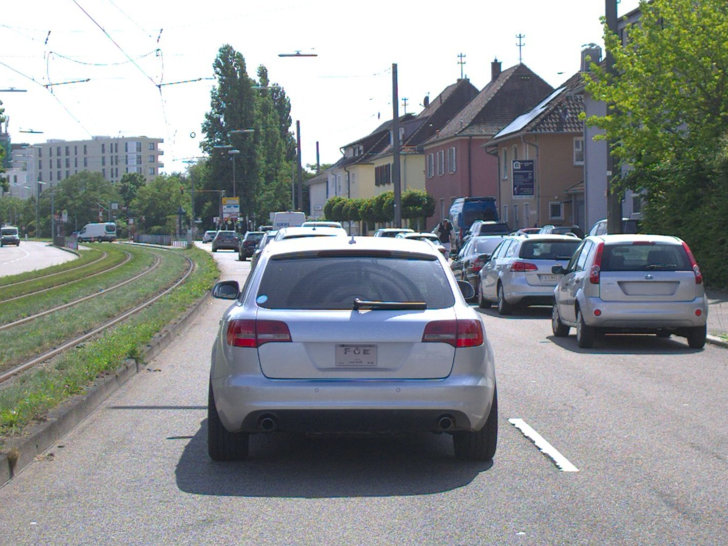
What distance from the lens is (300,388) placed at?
403 inches

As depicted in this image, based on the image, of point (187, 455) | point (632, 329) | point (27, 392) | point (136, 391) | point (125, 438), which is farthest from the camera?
point (632, 329)

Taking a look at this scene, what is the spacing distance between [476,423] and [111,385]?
241 inches

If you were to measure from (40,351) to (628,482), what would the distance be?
34.8ft

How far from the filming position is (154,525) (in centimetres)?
913

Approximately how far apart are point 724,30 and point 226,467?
1185 inches

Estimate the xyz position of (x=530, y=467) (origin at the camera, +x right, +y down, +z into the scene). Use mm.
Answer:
(1084, 1254, 11503)

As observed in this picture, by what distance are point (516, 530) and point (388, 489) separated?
1625 mm

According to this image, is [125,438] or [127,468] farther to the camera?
[125,438]

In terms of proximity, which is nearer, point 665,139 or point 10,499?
point 10,499

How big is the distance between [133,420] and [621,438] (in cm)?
391

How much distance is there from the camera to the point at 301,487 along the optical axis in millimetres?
10515

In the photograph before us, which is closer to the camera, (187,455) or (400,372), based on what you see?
(400,372)

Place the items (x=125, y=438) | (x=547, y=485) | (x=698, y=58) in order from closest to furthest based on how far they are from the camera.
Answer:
(x=547, y=485), (x=125, y=438), (x=698, y=58)

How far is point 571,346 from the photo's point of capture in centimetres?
2337

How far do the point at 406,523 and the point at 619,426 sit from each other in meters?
4.91

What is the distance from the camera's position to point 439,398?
1016cm

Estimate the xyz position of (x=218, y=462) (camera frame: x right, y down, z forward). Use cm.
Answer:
(-90, 116, 1088)

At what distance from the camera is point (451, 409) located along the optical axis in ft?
33.4

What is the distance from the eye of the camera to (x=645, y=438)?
43.0ft

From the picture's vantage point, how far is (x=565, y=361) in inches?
802

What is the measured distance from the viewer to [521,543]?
8.75 m

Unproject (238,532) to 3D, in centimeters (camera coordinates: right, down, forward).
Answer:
(-64, 132, 902)
